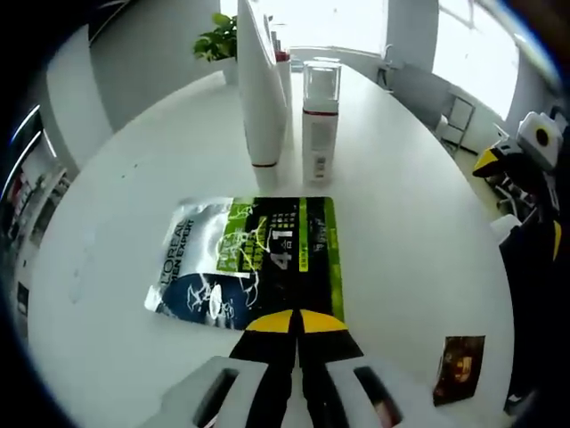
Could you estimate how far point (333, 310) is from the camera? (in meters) Approximately 0.118 meters
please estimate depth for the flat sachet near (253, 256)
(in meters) Approximately 0.142 meters
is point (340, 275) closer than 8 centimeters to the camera No
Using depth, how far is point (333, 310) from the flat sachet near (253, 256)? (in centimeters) Approximately 7.2 centimeters
